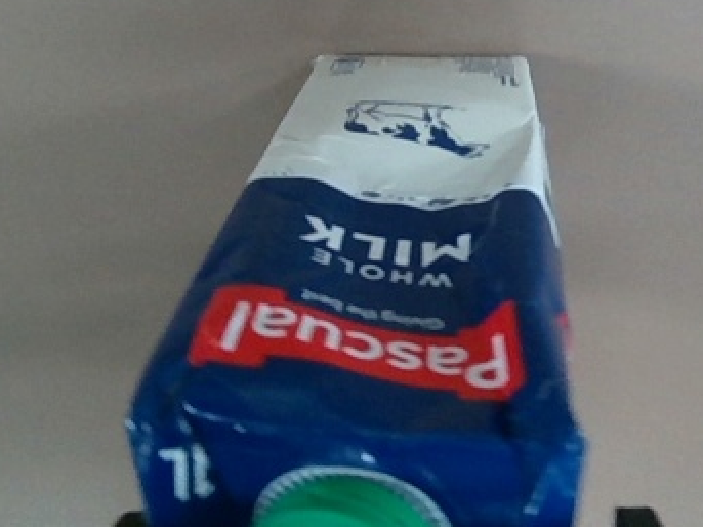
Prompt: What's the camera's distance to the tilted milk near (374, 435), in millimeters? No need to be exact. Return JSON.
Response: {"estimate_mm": 117}

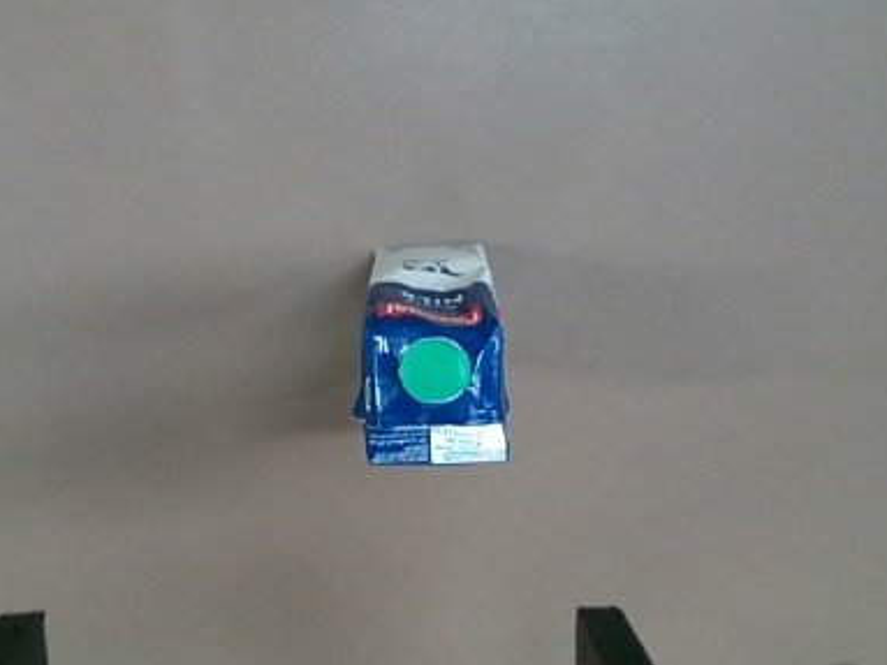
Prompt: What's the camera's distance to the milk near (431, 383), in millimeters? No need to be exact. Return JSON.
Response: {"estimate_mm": 438}

